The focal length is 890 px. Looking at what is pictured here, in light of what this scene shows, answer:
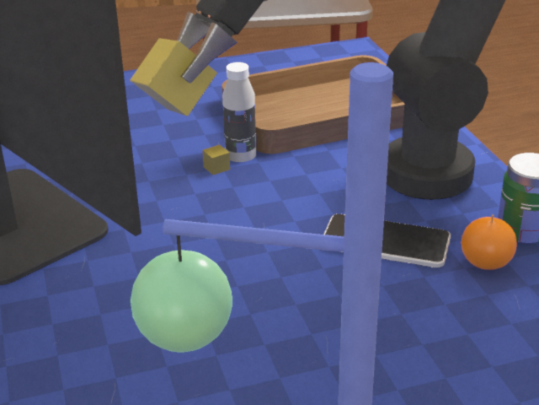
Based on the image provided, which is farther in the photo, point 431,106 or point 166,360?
point 431,106

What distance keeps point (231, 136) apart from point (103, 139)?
404 mm

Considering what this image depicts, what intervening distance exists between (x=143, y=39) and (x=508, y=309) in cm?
251.0

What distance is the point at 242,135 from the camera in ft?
4.09

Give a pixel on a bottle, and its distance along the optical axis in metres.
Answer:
(239, 114), 1.229 metres

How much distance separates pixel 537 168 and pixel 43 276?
1.960 feet

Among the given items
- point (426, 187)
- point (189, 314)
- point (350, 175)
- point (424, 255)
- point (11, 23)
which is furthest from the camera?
point (426, 187)

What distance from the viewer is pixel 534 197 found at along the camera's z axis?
3.439ft

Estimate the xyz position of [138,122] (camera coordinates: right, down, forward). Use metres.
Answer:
(-0.202, -0.123, 1.377)

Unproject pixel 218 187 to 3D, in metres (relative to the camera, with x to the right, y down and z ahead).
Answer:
(-0.069, -0.020, 1.212)

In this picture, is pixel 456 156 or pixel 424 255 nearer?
pixel 424 255

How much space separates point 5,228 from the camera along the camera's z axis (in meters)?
1.10

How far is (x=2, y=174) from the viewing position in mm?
1070

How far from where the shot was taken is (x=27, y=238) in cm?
110.0

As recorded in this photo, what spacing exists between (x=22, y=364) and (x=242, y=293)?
253 millimetres

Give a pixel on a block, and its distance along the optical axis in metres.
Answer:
[216,159], 1.230 metres

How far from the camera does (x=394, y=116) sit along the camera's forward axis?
4.374ft

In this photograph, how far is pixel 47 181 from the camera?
1.21 m

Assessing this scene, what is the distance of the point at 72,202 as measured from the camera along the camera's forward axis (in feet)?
3.83
